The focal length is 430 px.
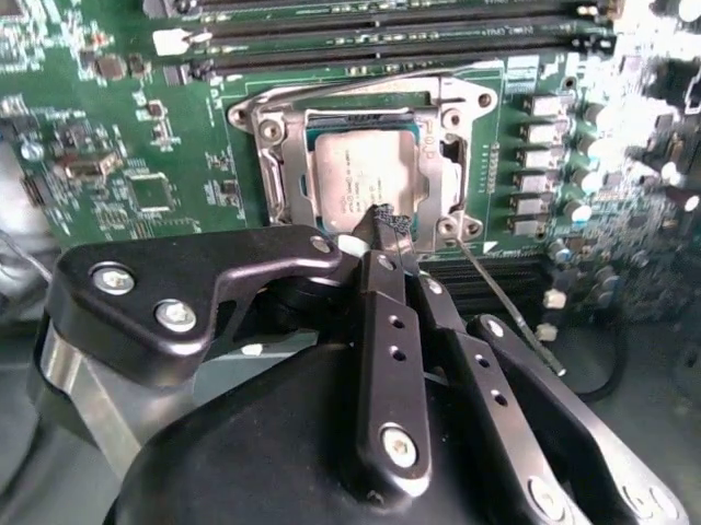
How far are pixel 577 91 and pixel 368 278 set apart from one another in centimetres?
12.0

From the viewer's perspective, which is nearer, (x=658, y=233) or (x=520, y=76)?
(x=520, y=76)

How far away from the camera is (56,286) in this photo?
2.65 inches

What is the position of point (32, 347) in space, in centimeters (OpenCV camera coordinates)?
(-17.7, 4.9, 23.8)

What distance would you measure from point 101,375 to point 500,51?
0.156 meters

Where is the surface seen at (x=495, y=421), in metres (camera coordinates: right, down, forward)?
(0.026, 0.029, 0.076)

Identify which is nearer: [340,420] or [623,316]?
[340,420]

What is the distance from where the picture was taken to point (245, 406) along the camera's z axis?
0.066m

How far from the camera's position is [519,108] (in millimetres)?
167

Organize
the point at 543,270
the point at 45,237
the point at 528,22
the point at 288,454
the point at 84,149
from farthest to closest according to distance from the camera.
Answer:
the point at 45,237, the point at 543,270, the point at 84,149, the point at 528,22, the point at 288,454

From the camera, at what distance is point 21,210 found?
20.6 centimetres

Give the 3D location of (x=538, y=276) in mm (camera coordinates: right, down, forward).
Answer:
(88, 8, 201)

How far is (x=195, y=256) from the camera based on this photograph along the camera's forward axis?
0.086 metres

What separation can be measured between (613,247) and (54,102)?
246 millimetres

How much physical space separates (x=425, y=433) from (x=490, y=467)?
0.54 inches

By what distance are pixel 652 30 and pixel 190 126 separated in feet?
0.570

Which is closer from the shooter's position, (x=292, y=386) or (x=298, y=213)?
(x=292, y=386)

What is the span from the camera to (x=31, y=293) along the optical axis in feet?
0.750

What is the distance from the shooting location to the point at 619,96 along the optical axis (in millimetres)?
165

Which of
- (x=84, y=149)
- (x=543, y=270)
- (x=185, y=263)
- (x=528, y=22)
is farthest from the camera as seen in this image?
(x=543, y=270)

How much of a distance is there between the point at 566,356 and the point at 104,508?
0.698 ft

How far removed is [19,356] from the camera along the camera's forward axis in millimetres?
234

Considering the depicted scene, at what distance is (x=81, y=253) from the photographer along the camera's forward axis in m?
0.072
